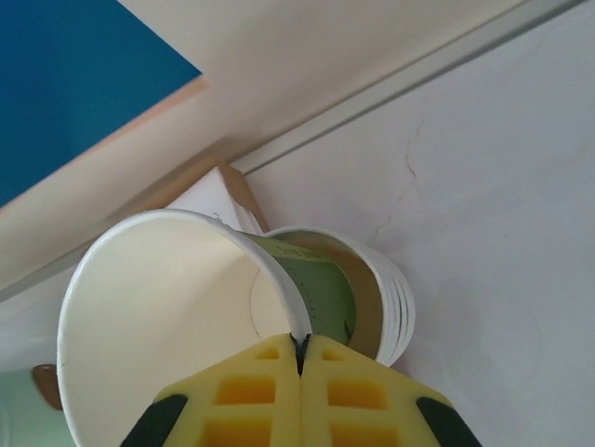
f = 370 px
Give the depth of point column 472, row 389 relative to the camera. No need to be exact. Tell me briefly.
Depth: 30 cm.
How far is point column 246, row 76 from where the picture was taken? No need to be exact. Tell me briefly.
33 cm.
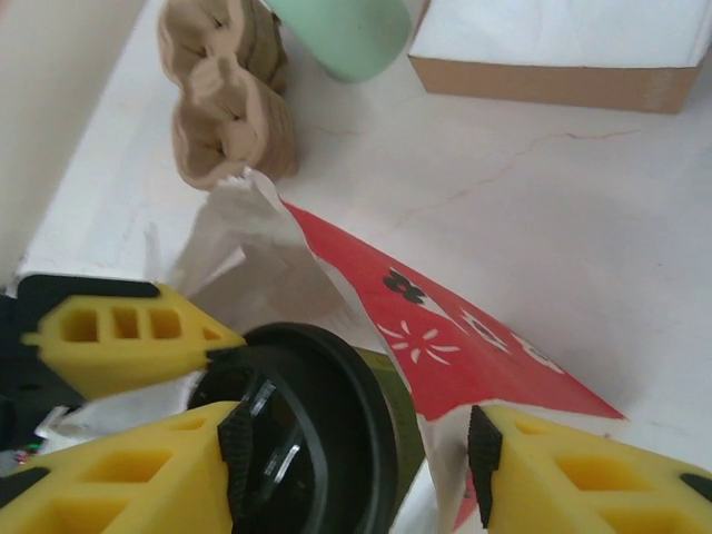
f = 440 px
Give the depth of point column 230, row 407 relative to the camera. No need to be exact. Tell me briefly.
Depth: 9 cm.
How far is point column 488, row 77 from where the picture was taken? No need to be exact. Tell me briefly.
36 cm.
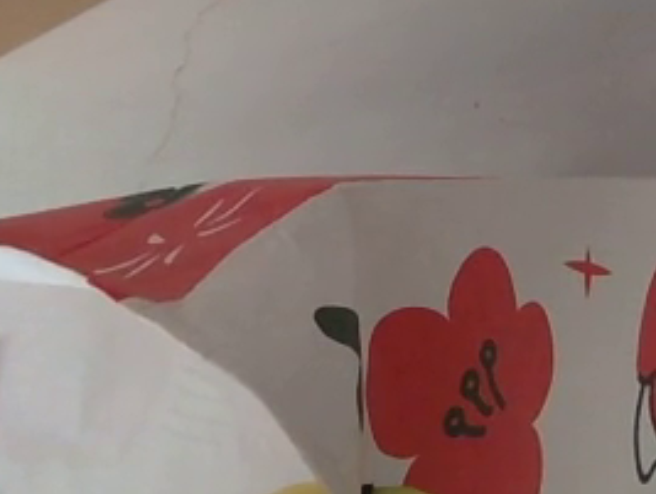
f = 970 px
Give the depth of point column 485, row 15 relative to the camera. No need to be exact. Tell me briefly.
Depth: 37 cm.
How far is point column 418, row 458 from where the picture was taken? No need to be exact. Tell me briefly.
10 cm.
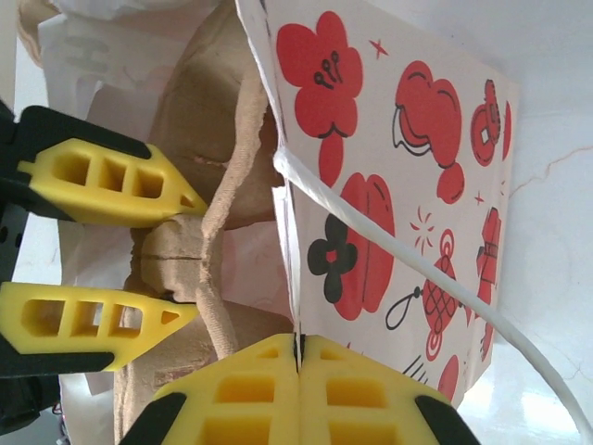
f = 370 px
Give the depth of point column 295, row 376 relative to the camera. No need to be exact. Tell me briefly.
Depth: 7 cm.
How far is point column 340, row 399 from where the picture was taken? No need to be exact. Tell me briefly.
7 cm.
